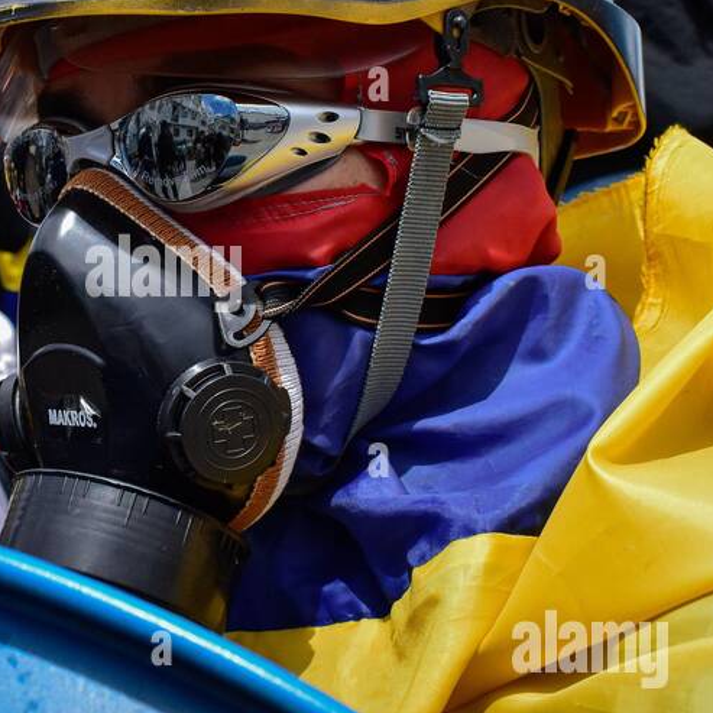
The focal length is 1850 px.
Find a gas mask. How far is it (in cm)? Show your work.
Position in the image: (187, 320)
Edge pixels: (29, 551), (457, 10)
Span in pixels = √((457 − 29)² + (551 − 10)²) = 690 px
Actual span ≈ 24.8 cm
Depth = focal length × actual span / span in pixels = 1850 × 24.8 / 690 = 66.5 cm
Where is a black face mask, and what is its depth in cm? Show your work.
Position in the image: (142, 401)
Edge pixels: (107, 171), (175, 608)
Span in pixels = √((175 − 107)² + (608 − 171)²) = 442 px
Actual span ≈ 15.6 cm
Depth = focal length × actual span / span in pixels = 1850 × 15.6 / 442 = 65.3 cm
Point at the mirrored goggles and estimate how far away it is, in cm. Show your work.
Position in the image: (224, 148)
Edge pixels: (6, 162), (532, 125)
Span in pixels = √((532 − 6)² + (162 − 125)²) = 527 px
Actual span ≈ 19.0 cm
Depth = focal length × actual span / span in pixels = 1850 × 19.0 / 527 = 66.7 cm
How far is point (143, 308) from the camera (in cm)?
65.7
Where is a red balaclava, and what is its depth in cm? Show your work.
Position in the image: (356, 207)
Edge pixels: (74, 49), (558, 237)
Span in pixels = √((558 − 74)² + (237 − 49)²) = 519 px
Actual span ≈ 19.2 cm
Depth = focal length × actual span / span in pixels = 1850 × 19.2 / 519 = 68.4 cm
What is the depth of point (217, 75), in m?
0.679
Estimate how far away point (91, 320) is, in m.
0.664
